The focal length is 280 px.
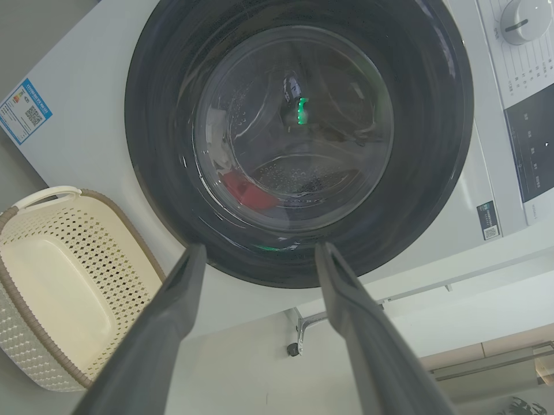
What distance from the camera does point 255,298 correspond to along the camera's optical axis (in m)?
0.545

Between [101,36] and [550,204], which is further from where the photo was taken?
[550,204]

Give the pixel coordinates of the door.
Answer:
(434, 115)

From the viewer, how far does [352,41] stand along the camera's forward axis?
0.391m

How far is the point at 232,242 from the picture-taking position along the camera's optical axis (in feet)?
1.553

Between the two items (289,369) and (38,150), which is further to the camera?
(289,369)

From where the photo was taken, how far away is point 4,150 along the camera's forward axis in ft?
1.492

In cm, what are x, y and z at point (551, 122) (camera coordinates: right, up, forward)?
(39.7, 12.4, 42.6)

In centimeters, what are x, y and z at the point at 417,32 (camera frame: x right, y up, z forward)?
(16.6, 20.7, 34.9)

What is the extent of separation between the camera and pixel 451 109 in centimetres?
36.6

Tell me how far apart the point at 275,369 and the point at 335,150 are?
98.7 cm

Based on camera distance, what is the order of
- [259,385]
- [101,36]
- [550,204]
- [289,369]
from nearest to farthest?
[101,36] → [550,204] → [259,385] → [289,369]

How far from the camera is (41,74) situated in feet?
1.315

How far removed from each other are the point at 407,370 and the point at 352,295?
0.082 ft

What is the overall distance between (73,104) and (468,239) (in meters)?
0.675

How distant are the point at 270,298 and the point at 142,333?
1.618 feet

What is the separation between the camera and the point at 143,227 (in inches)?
19.32

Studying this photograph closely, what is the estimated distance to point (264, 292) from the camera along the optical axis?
0.539m
